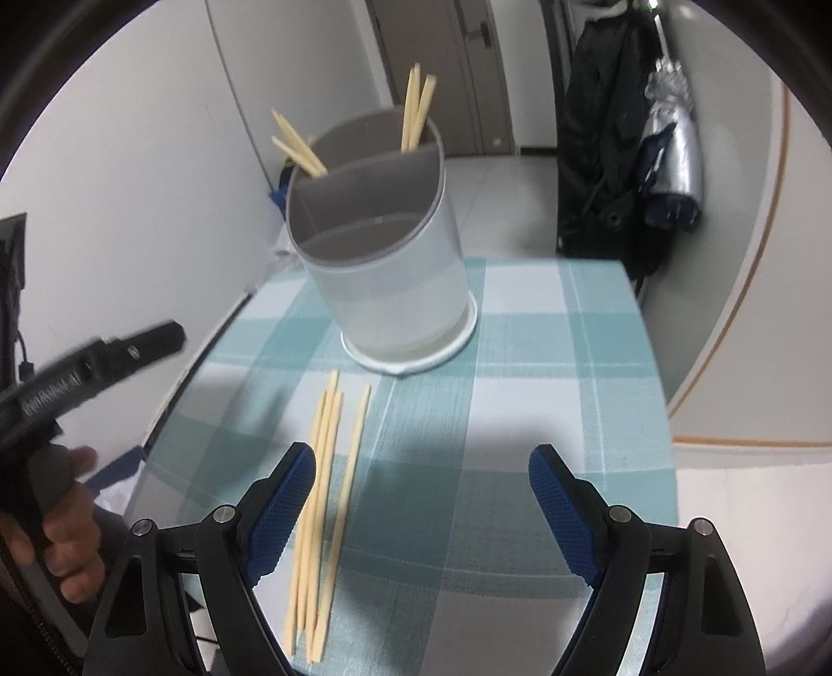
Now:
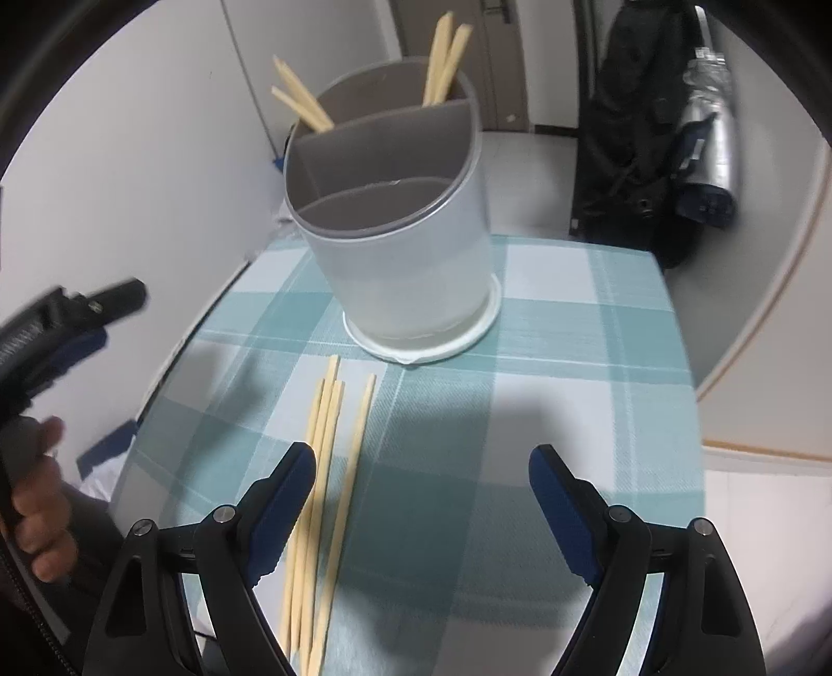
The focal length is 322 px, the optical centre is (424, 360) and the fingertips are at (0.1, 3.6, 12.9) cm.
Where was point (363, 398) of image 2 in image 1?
[360, 405]
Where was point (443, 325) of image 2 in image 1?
[427, 338]
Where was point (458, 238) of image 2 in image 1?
[433, 263]
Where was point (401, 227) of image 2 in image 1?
[386, 256]
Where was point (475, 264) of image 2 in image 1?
[452, 284]
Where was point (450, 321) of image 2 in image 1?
[433, 334]
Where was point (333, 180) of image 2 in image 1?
[328, 218]
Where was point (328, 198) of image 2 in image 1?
[324, 234]
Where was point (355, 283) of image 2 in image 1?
[351, 306]
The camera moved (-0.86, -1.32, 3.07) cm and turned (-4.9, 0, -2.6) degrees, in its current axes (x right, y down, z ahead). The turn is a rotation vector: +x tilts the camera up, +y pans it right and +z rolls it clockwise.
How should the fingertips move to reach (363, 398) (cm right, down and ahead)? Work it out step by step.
Same point in image 1: (360, 405)
Lens distortion: small
Without the rotation = (360, 405) rotated by (4.9, 0, 2.6) degrees = (359, 374)
Disparity in y = 374 - 398 = -24 px
Pixels from centre = 374 - 360 = 14 px
Depth = (focal length × move down - pixels from centre × move ahead) / disparity = (322 × (-1.32) - 14 × 3.07) / (-24) = (-425.04 - 42.98) / (-24) = -468.02 / (-24) = 19.5 cm
Right of the camera = (x - centre x) × depth / focal length = (363 - 424) × 19.5 / 322 = -3.7 cm
Down from the camera = (y - centre y) × depth / focal length = (398 - 360) × 19.5 / 322 = 2.3 cm
From the fingertips = (right, down, depth) - fingertips = (-3.7, 2.3, 19.5) - (0.1, 3.6, 12.9) = (-3.8, -1.3, 6.6) cm
Between the fingers? no
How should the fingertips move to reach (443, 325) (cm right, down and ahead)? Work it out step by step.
Same point in image 1: (427, 338)
Lens distortion: small
Without the rotation = (427, 338) rotated by (4.9, 0, 2.6) degrees = (429, 310)
Disparity in y = 310 - 325 = -15 px
Pixels from centre = 310 - 360 = -50 px
Depth = (focal length × move down - pixels from centre × move ahead) / disparity = (322 × (-1.32) - (-50) × 3.07) / (-15) = (-425.04 - (-153.5)) / (-15) = -271.54 / (-15) = 18.1 cm
Right of the camera = (x - centre x) × depth / focal length = (443 - 424) × 18.1 / 322 = 1.1 cm
Down from the camera = (y - centre y) × depth / focal length = (325 - 360) × 18.1 / 322 = -2.0 cm
From the fingertips = (right, down, depth) - fingertips = (1.1, -2.0, 18.1) - (0.1, 3.6, 12.9) = (1.0, -5.6, 5.2) cm
Between the fingers? no
